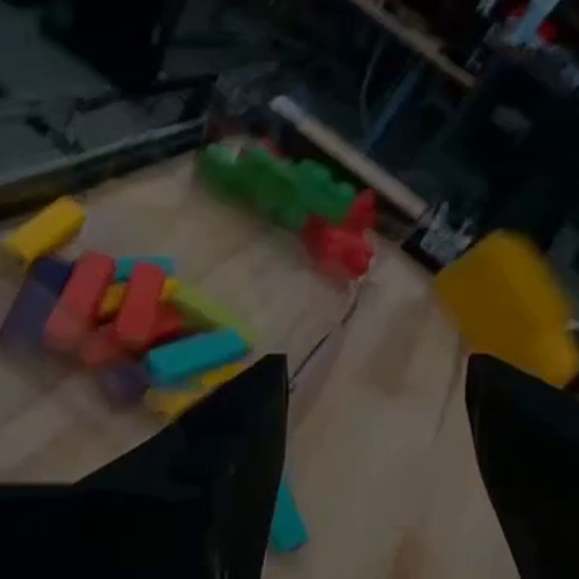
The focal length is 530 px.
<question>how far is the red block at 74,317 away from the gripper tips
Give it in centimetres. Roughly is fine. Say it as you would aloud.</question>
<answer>twenty-nine centimetres</answer>
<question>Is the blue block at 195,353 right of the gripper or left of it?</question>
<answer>left</answer>
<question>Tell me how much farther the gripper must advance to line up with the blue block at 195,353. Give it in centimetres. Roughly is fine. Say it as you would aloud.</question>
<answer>twenty-three centimetres</answer>
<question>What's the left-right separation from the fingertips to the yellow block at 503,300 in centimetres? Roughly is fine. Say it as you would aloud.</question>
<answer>five centimetres to the right</answer>
